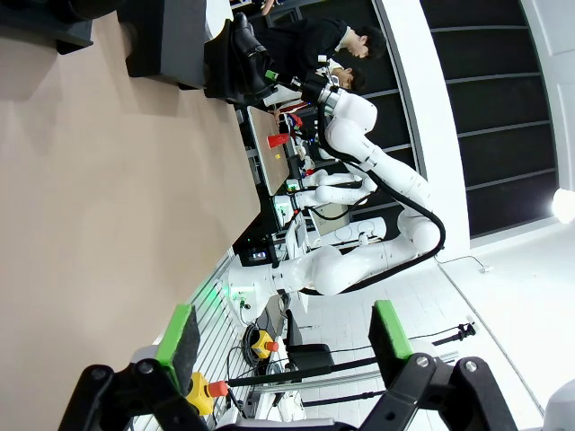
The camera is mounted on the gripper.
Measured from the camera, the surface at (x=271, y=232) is 7.0 feet away.
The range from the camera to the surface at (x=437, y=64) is 12.3 feet.
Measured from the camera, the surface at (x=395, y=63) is 13.1 feet away.
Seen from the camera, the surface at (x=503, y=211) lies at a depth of 13.7 feet.
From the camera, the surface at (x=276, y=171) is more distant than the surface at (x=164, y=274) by 6.3 feet.
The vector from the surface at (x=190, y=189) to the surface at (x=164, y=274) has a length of 0.7 feet.
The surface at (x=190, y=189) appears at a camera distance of 2.1 feet.
